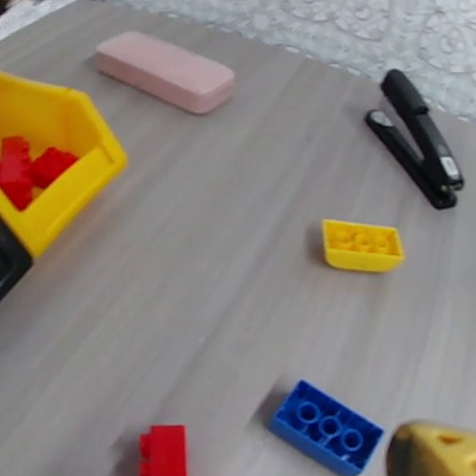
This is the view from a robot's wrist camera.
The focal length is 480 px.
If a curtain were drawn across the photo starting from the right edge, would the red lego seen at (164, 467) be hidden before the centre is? no
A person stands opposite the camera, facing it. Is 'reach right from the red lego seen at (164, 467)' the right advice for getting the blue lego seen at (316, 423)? no
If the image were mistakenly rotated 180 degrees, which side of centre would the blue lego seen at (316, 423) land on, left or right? left
